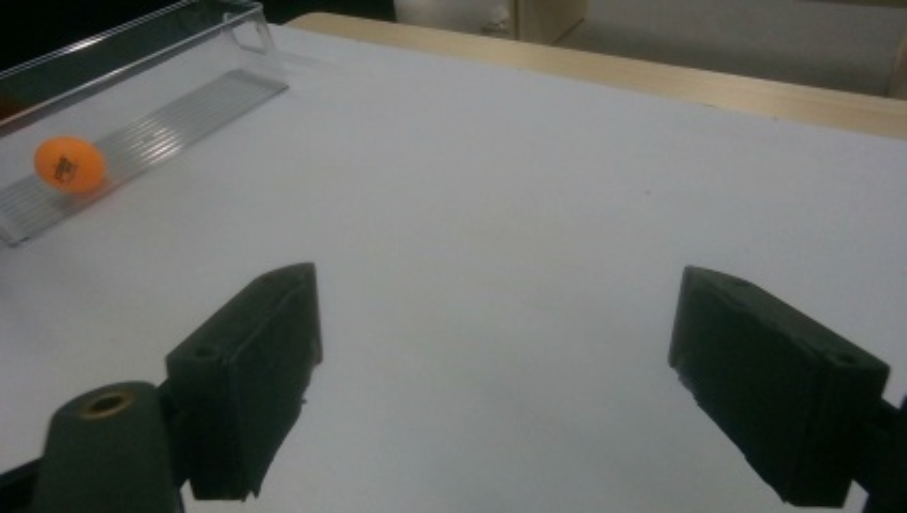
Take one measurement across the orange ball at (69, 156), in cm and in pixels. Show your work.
True size ≈ 3.9 cm
Edges: (69, 137), (69, 191)
Size in the image = 191 − 137 = 54 px
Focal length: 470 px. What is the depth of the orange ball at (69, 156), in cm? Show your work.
Distance = focal length × true size / size in the image = 470 × 3.9 / 54 = 33.9 cm
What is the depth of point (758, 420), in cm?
7.0
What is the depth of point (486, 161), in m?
0.324
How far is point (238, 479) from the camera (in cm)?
6.6
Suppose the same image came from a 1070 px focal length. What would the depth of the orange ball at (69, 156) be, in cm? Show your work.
Distance = focal length × true size / size in the image = 1070 × 3.9 / 54 = 77.3 cm
